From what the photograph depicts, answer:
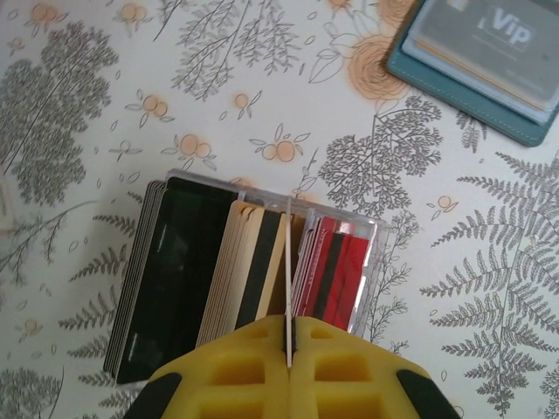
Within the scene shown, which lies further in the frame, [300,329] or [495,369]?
[495,369]

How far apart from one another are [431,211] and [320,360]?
16.5cm

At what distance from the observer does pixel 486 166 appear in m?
0.206

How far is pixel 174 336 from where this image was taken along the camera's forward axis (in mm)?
153

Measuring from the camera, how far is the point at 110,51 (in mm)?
218

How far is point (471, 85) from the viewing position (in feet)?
0.650

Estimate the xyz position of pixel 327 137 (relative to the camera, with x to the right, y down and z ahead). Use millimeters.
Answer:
(28, -45, 211)

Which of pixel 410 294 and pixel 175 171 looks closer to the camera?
pixel 175 171

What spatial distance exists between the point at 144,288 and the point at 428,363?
0.172 meters

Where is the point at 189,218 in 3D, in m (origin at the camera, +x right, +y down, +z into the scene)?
(-0.041, 0.004, 0.149)

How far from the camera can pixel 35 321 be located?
21.9 cm

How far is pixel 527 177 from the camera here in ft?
0.672

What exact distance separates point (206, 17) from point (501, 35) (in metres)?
0.179

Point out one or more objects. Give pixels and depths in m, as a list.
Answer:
- tan card [239,259]: 0.150 m
- box [371,236]: 0.172 m

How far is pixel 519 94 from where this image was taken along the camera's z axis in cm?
19.6

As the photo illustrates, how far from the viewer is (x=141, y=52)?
217mm

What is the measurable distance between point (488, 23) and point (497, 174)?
0.088 m

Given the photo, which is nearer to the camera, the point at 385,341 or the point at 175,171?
the point at 175,171
